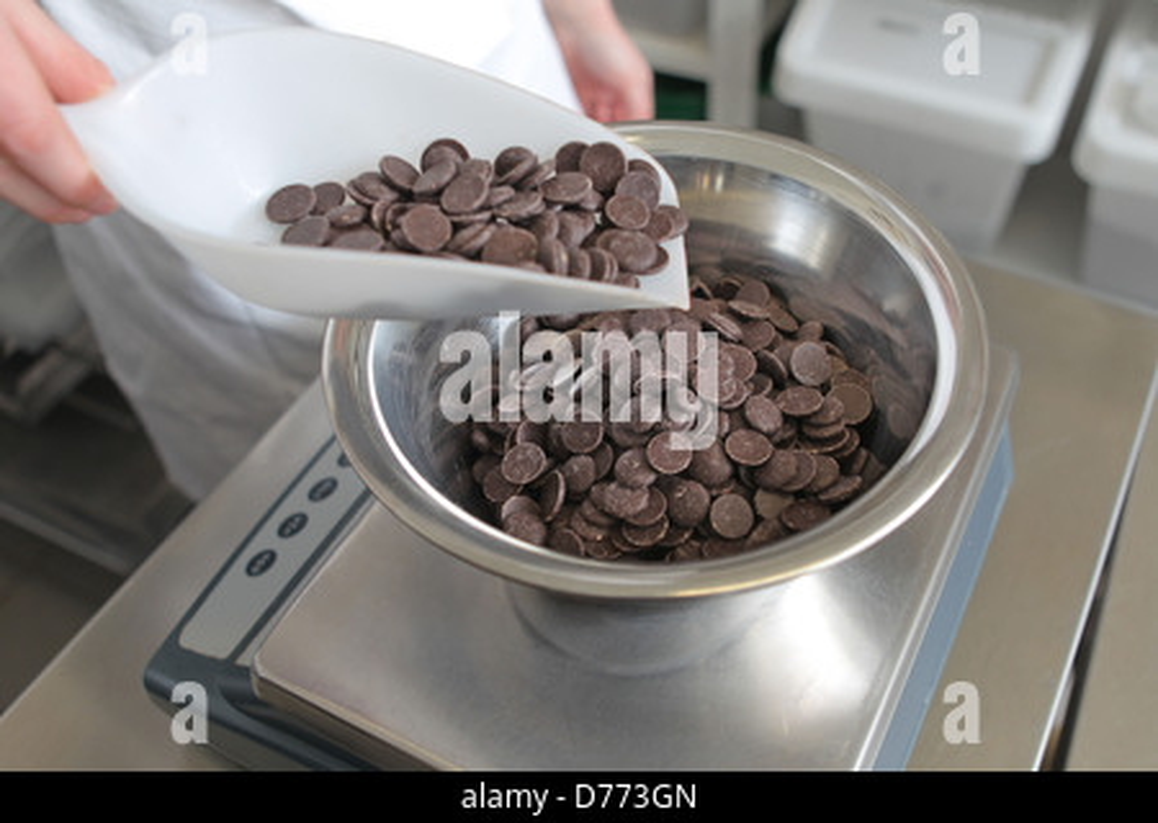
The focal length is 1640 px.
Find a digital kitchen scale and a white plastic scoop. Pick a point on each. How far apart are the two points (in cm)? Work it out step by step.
Digital kitchen scale: at (515, 698), depth ≈ 56.0 cm
White plastic scoop: at (315, 137), depth ≈ 59.0 cm
Difference in the image plane ≈ 21.0 cm
Depth difference = 59.0 − 56.0 = 3.0 cm
Straight-line distance = √(difference in the image plane² + depth difference²) = √(21.0² + 3.0²) = 21.2 cm
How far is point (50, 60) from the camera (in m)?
0.567
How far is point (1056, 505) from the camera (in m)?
0.651
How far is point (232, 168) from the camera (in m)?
0.577
